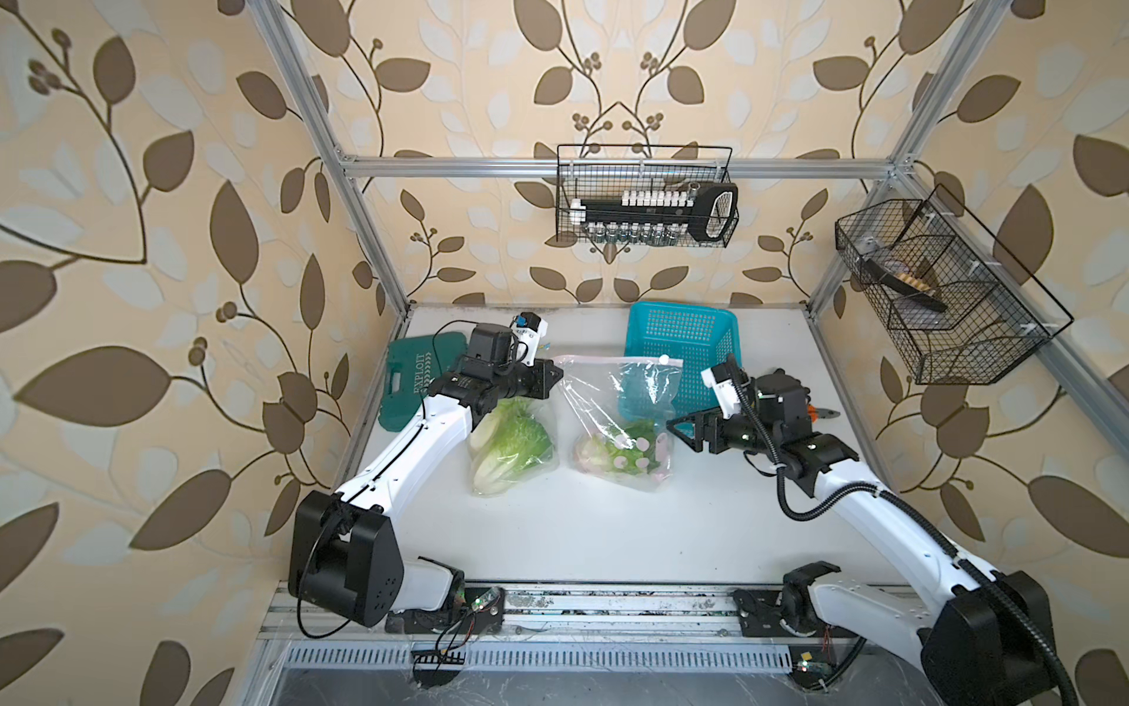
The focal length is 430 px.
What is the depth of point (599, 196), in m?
0.975
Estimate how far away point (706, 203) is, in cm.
83.7
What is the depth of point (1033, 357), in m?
0.622
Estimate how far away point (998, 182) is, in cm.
71.6
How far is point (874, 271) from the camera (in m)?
0.770
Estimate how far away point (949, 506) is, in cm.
81.8
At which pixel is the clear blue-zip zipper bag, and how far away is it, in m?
(527, 457), 0.850 m
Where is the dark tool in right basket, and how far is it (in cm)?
(872, 268), 77.3 cm
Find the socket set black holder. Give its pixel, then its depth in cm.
(707, 210), 84.9 cm
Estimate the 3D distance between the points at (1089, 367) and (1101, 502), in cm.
17.8
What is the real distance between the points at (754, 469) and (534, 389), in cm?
38.3
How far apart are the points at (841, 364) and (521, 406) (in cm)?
85.3
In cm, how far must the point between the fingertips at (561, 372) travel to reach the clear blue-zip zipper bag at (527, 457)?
18.3
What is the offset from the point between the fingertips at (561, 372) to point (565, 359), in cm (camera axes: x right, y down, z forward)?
0.7, -2.5, 0.1
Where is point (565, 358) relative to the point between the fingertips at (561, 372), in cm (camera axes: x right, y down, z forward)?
0.8, -2.8, -0.1
